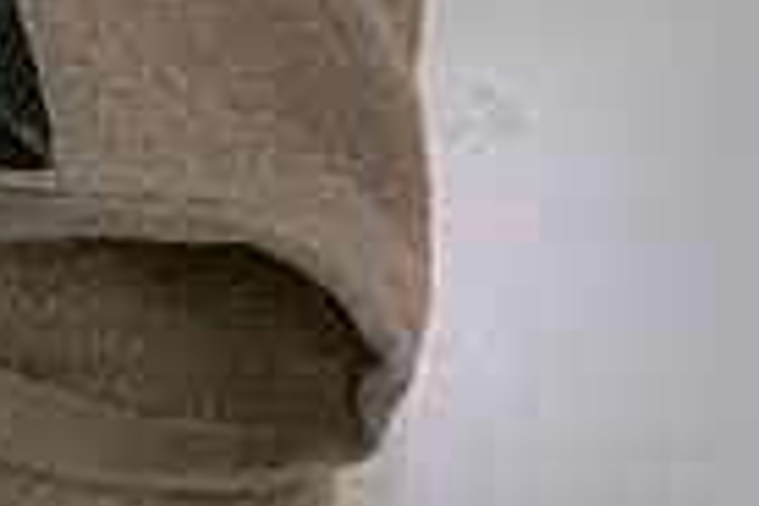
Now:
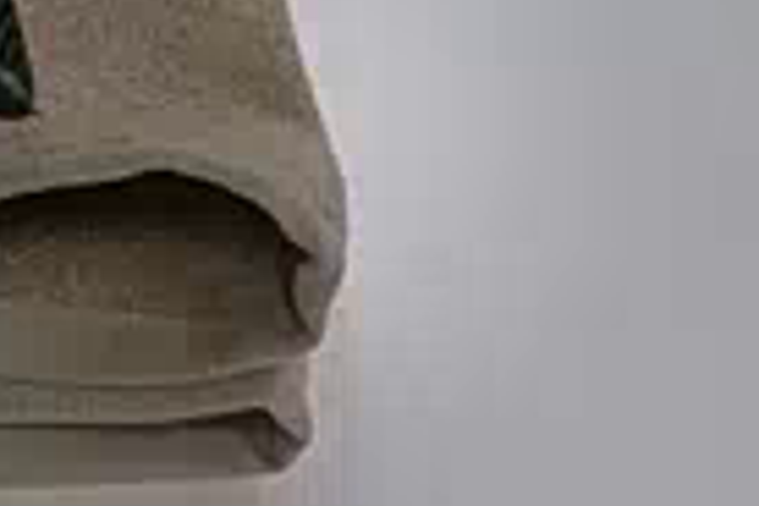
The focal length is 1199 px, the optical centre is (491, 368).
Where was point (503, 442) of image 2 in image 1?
out of view
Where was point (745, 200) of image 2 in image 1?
out of view
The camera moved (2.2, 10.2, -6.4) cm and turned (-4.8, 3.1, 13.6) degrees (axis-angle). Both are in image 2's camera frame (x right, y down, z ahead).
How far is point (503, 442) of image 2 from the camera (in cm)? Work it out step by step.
Same point in image 1: out of view, so can't triangulate
Depth by eye ≈ 31.5 cm
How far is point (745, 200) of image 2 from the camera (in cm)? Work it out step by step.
Same point in image 1: out of view, so can't triangulate
Depth by eye ≈ 44.5 cm
